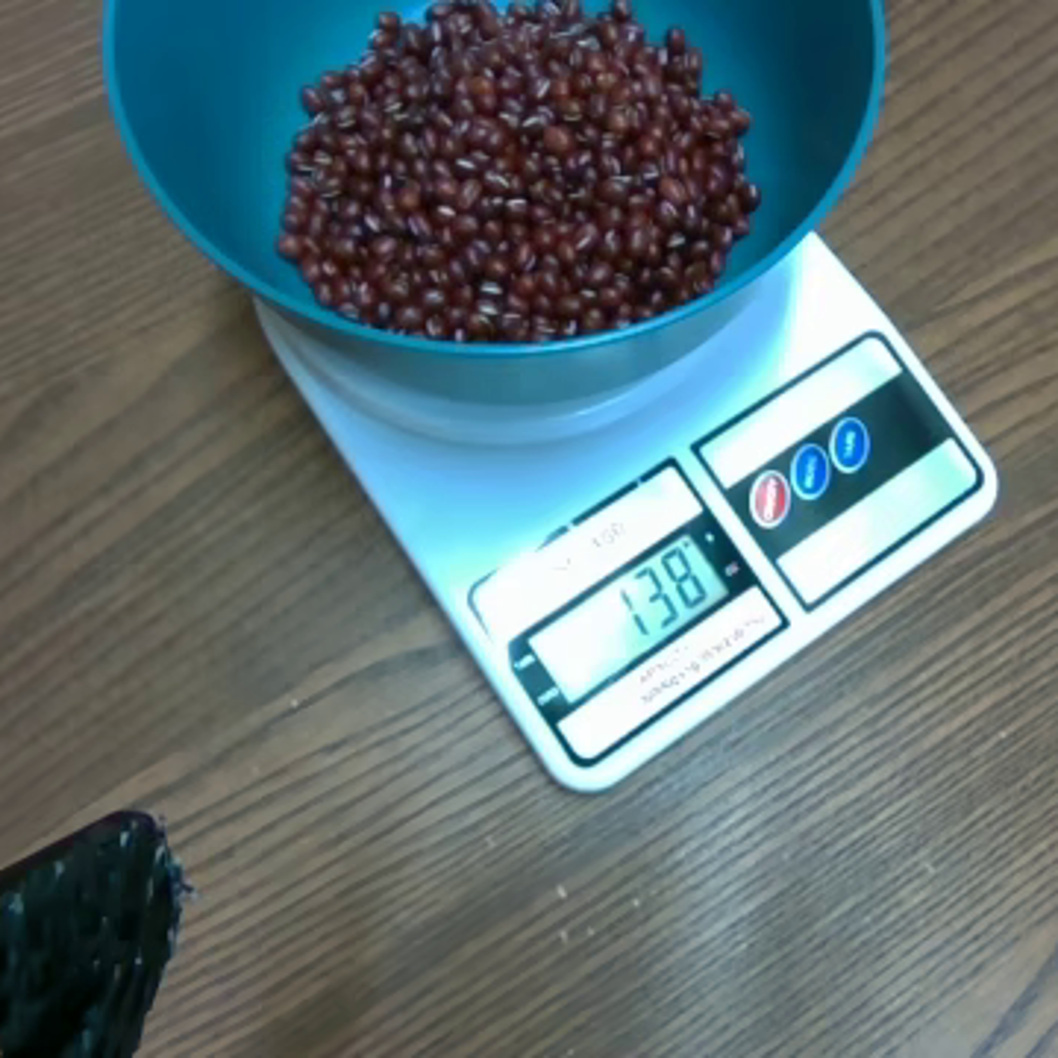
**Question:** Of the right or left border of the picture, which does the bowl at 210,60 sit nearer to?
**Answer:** Left

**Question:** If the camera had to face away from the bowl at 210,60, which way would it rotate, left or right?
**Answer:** Right

